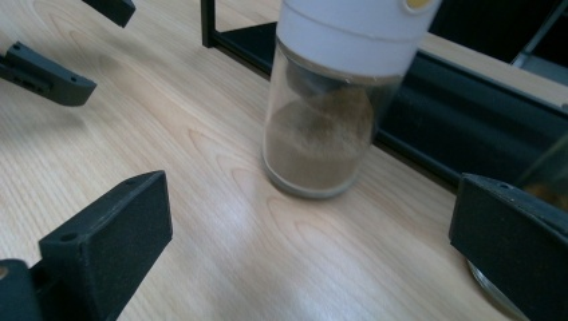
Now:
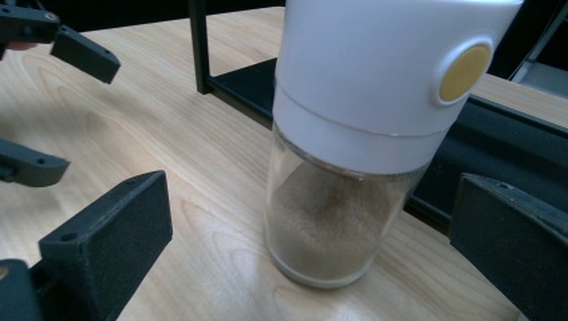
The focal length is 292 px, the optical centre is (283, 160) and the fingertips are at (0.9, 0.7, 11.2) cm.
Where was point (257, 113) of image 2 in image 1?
[258, 66]
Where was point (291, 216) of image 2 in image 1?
[286, 132]
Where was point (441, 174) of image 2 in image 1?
[421, 126]
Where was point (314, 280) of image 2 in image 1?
[303, 189]
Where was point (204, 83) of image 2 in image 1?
[209, 37]
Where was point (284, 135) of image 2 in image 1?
[286, 47]
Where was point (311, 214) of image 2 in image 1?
[303, 132]
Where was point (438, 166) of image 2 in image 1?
[419, 119]
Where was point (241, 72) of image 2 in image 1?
[244, 31]
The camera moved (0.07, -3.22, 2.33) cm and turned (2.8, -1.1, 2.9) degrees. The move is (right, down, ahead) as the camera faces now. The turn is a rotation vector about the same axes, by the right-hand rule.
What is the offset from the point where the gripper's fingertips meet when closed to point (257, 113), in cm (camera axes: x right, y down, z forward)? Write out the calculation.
Same point in image 1: (258, 66)
Lens distortion: small
With the camera's turn undone = (258, 66) rotated by (-2.8, 1.1, -2.9) degrees = (260, 83)
Shift in y = 83 − 113 = -30 px
Pixels from centre = 83 − 160 = -77 px
Depth = (focal length × move down − pixels from centre × move ahead) ÷ shift = (292 × (-3.22) − (-77) × 2.33) ÷ (-30) = (-940.24 − (-179.41)) ÷ (-30) = -760.83 ÷ (-30) = 25.4 cm
Right of the camera = (x − centre x) × depth ÷ focal length = (257 − 283) × 25.4 ÷ 292 = -2.3 cm
Down from the camera = (y − centre y) × depth ÷ focal length = (113 − 160) × 25.4 ÷ 292 = -4.1 cm
Offset = (right, down, depth) − fingertips = (-2.3, -4.1, 25.4) − (0.9, 0.7, 11.2) = (-3.2, -4.8, 14.2) cm
Would closing now pinch that exact spot? no
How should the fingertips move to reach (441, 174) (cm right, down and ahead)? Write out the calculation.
Same point in image 1: (421, 126)
Lens distortion: small
With the camera's turn undone = (421, 126) rotated by (-2.8, 1.1, -2.9) degrees = (426, 133)
Shift in y = 133 − 174 = -41 px
Pixels from centre = 133 − 160 = -27 px
Depth = (focal length × move down − pixels from centre × move ahead) ÷ shift = (292 × (-3.22) − (-27) × 2.33) ÷ (-41) = (-940.24 − (-62.91)) ÷ (-41) = -877.33 ÷ (-41) = 21.4 cm
Right of the camera = (x − centre x) × depth ÷ focal length = (441 − 283) × 21.4 ÷ 292 = 11.6 cm
Down from the camera = (y − centre y) × depth ÷ focal length = (174 − 160) × 21.4 ÷ 292 = 1.0 cm
Offset = (right, down, depth) − fingertips = (11.6, 1.0, 21.4) − (0.9, 0.7, 11.2) = (10.7, 0.3, 10.2) cm
Would closing now pinch that exact spot? no
